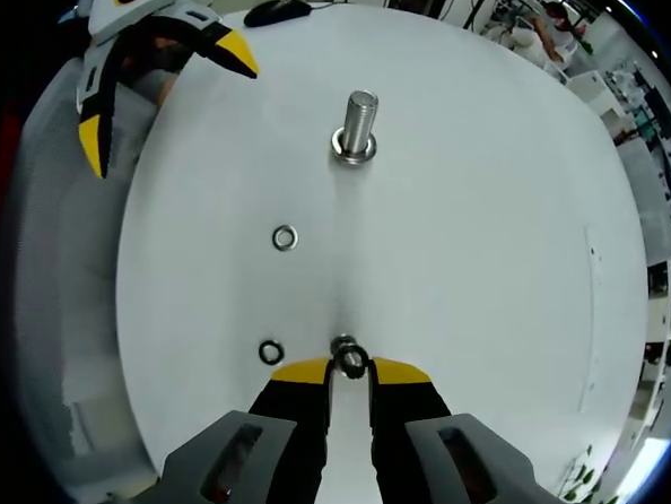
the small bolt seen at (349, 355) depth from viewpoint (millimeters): 121
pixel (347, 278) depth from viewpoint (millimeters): 170
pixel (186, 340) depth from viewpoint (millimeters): 154
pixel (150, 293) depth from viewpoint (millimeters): 158
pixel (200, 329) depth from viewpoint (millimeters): 156
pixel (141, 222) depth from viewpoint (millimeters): 169
